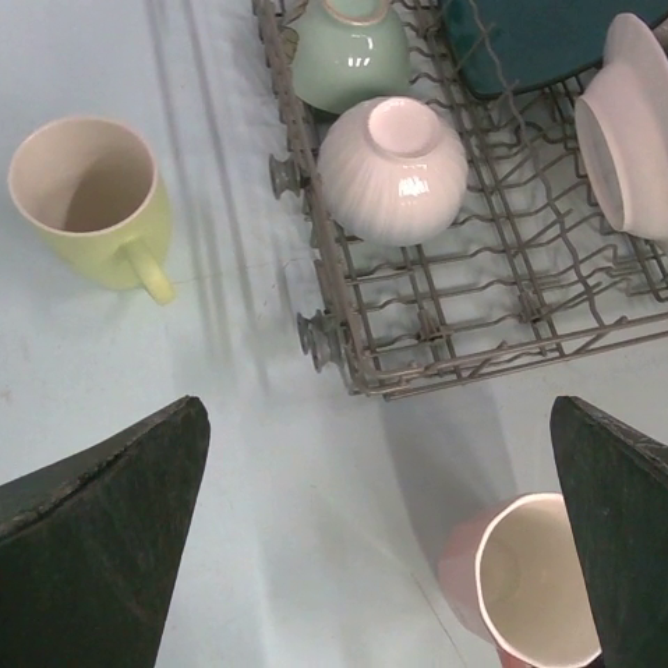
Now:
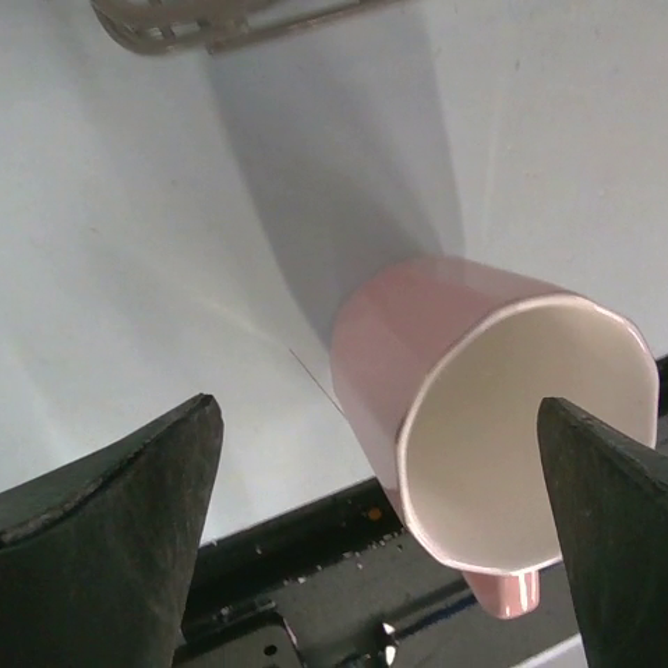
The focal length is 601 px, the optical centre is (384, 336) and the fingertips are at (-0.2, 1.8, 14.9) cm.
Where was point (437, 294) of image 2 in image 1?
[485, 518]
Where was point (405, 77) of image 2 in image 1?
[483, 418]
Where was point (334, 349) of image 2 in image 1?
[439, 578]
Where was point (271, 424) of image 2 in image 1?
[396, 628]
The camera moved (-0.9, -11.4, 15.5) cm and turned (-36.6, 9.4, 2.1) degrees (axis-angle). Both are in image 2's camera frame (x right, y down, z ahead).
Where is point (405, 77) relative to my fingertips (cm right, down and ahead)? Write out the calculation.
Match in image 1: (483, 418)
Lens distortion: small
With the camera's turn undone = (483, 418) rotated by (36.6, -9.4, -2.1) degrees = (382, 4)
Disparity in y = 4 - 77 = -73 px
Pixels from centre = 4 - 336 = -332 px
Depth = (focal length · move down - pixels from centre · move ahead) / disparity = (601 · (-11.4) - (-332) · 15.5) / (-73) = (-6851.4 - (-5146)) / (-73) = -1705.4 / (-73) = 23.4 cm
Right of the camera = (x - centre x) · depth / focal length = (405 - 384) · 23.4 / 601 = 0.8 cm
Down from the camera = (y - centre y) · depth / focal length = (77 - 336) · 23.4 / 601 = -10.1 cm
From the fingertips = (right, down, depth) - fingertips = (0.8, -10.1, 23.4) - (-0.2, 1.8, 14.9) = (1.0, -11.9, 8.5) cm
If I closed now, would that point be between the fingertips? no
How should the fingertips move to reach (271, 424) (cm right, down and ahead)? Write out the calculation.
Match in image 1: (396, 628)
Lens distortion: small
With the camera's turn undone = (396, 628) rotated by (36.6, -9.4, -2.1) degrees = (300, 224)
Disparity in y = 224 - 424 = -200 px
Pixels from centre = 224 - 336 = -112 px
Depth = (focal length · move down - pixels from centre · move ahead) / disparity = (601 · (-11.4) - (-112) · 15.5) / (-200) = (-6851.4 - (-1736)) / (-200) = -5115.4 / (-200) = 25.6 cm
Right of the camera = (x - centre x) · depth / focal length = (271 - 384) · 25.6 / 601 = -4.8 cm
Down from the camera = (y - centre y) · depth / focal length = (424 - 336) · 25.6 / 601 = 3.7 cm
From the fingertips = (right, down, depth) - fingertips = (-4.8, 3.7, 25.6) - (-0.2, 1.8, 14.9) = (-4.6, 1.9, 10.7) cm
If I closed now, would that point be between the fingertips? no
